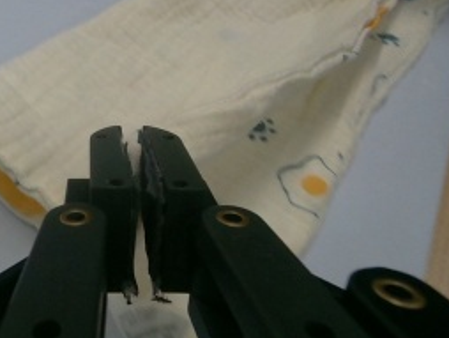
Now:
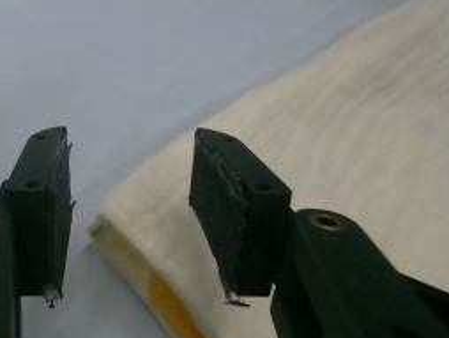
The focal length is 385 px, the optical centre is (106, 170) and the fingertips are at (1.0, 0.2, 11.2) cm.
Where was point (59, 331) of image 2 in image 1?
out of view
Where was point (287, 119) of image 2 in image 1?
[93, 40]
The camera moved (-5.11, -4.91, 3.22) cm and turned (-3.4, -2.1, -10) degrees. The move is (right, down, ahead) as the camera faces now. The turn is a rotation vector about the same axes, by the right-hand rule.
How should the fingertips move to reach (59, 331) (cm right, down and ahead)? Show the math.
Same point in image 1: out of view, so can't triangulate
Depth by eye: about 11.9 cm
Right of the camera = (x - centre x) * depth / focal length = (59 - 106) * 11.9 / 385 = -1.5 cm
Down from the camera = (y - centre y) * depth / focal length = (331 - 170) * 11.9 / 385 = 5.0 cm
From the fingertips = (right, down, depth) - fingertips = (-1.5, 5.0, 11.9) - (1.0, 0.2, 11.2) = (-2.5, 4.8, 0.7) cm
Would the fingertips close on that exact spot? no
